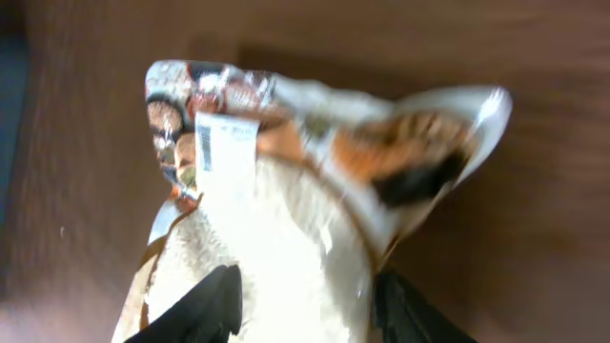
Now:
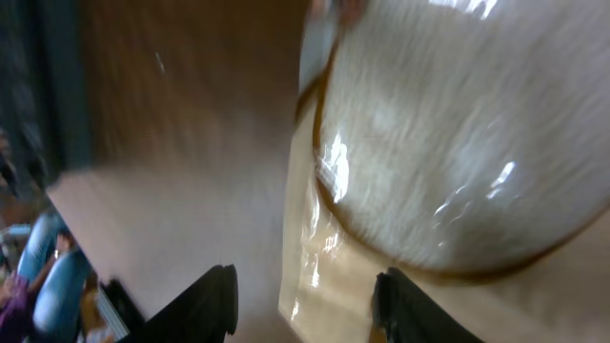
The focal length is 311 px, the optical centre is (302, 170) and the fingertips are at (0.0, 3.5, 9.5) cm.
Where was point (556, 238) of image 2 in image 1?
out of view
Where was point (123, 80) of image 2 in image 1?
[33, 233]
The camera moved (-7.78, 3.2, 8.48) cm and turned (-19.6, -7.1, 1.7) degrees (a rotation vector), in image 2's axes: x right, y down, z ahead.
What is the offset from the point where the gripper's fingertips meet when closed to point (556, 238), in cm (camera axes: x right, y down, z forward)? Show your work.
In image 1: out of view, so can't triangulate
Estimated depth ≈ 9.0 cm
Right of the camera = (x - centre x) · depth / focal length = (556 - 302) · 9.0 / 311 = 7.4 cm
Down from the camera = (y - centre y) · depth / focal length = (238 - 170) · 9.0 / 311 = 2.0 cm
Offset = (right, down, depth) - fingertips = (7.4, 2.0, 9.0) - (0.0, 3.5, 9.5) = (7.4, -1.5, -0.5) cm
Is that point where the fingertips would close? no
